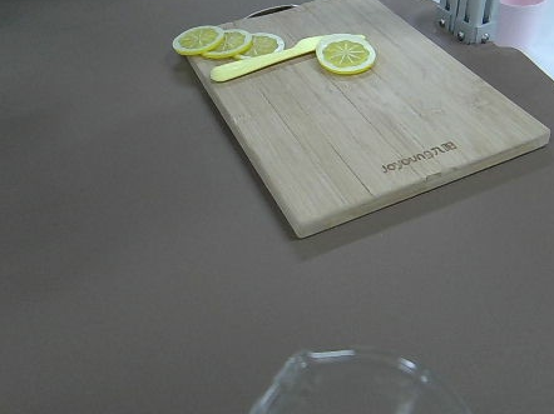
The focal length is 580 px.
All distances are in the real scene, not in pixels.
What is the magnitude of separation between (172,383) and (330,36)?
392 mm

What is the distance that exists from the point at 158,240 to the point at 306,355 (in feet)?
0.50

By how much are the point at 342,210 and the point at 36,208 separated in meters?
0.25

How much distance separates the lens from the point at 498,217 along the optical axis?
1.440 ft

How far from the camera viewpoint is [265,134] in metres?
0.51

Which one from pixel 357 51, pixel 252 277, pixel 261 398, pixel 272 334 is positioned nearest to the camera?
pixel 261 398

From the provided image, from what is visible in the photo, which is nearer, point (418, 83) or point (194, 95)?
point (418, 83)

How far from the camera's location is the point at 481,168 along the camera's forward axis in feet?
1.55

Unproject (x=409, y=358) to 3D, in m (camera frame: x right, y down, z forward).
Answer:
(0.082, 0.094, 0.362)

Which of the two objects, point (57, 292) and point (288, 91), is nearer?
point (57, 292)

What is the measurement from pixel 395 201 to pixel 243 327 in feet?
0.51

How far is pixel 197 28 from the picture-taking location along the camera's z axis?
2.119 feet

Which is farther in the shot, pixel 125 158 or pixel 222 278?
pixel 125 158

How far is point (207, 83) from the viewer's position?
0.58 metres

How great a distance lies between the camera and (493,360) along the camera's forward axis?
357 millimetres

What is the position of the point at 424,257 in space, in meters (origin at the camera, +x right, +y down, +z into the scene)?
(0.107, 0.036, 0.418)

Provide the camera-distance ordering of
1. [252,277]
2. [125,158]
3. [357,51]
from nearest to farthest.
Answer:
[252,277]
[125,158]
[357,51]

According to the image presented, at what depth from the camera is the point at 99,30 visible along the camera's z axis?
70.6 centimetres

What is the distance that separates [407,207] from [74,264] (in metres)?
0.26

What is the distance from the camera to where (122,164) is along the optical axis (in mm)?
520

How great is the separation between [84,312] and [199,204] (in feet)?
0.40

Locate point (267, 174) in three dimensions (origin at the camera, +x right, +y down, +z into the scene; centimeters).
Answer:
(-0.8, -2.7, 47.4)

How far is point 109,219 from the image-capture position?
47.1 centimetres
